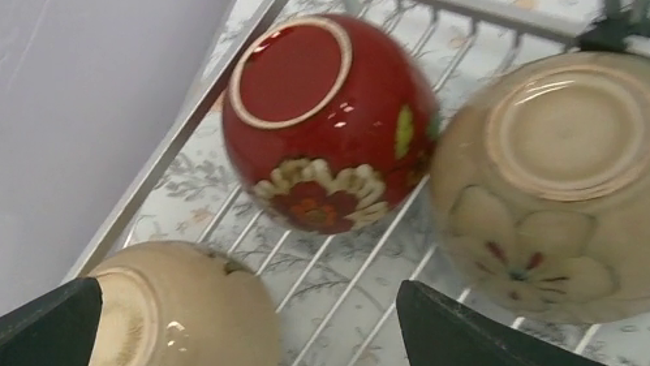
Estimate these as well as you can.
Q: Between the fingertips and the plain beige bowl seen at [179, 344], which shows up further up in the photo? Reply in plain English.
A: The fingertips are further up in the photo.
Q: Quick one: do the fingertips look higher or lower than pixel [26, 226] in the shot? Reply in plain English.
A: The fingertips are lower in the shot.
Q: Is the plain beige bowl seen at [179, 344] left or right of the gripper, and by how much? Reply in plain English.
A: The side-to-side move that centers the gripper on the plain beige bowl seen at [179, 344] is 3.0 cm to the left.
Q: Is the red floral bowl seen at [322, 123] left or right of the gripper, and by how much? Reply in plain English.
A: The side-to-side move that centers the gripper on the red floral bowl seen at [322, 123] is 3.0 cm to the right.
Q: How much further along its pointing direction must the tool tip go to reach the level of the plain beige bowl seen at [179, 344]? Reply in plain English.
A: Only counting the approach direction, the plain beige bowl seen at [179, 344] is forward of the fingertip plane by 2.1 cm.
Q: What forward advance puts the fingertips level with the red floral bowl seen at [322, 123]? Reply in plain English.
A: Along the gripper's pointing direction, the red floral bowl seen at [322, 123] lies ahead of the fingertips by 9.2 cm.
